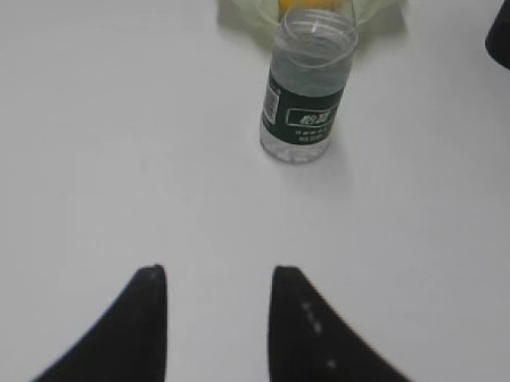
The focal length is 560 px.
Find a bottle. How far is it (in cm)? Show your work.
Position in the image: (317, 30)
Edge pixels: (276, 43), (351, 61)
Span in the image = sqrt((351 - 276)^2 + (61 - 43)^2) = 77 px
Actual span: about 5.3 cm
Depth = focal length * actual span / span in the image = 560 * 5.3 / 77 = 38.5 cm
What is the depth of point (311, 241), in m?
0.405
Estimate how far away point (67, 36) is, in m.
0.557
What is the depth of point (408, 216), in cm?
42.3
